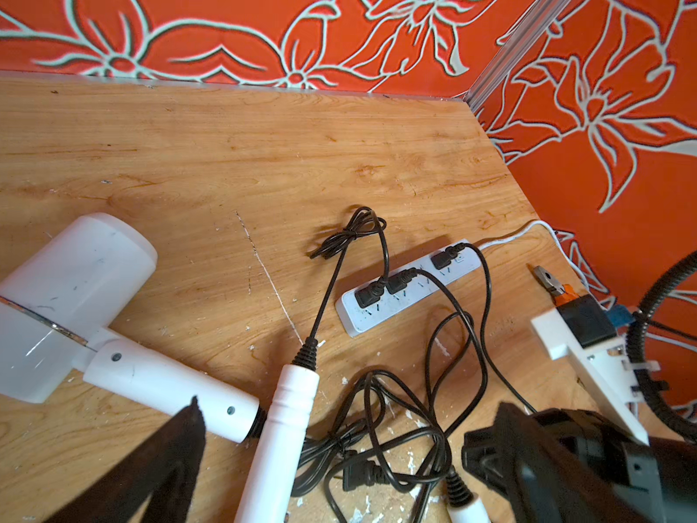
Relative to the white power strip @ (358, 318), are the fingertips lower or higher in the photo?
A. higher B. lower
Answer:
B. lower
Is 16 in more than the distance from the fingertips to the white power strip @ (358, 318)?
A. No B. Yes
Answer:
B. Yes
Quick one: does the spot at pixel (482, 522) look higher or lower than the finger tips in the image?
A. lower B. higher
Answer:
A. lower
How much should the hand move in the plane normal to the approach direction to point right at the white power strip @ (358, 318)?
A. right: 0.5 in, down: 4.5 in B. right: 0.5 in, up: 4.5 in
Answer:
A. right: 0.5 in, down: 4.5 in
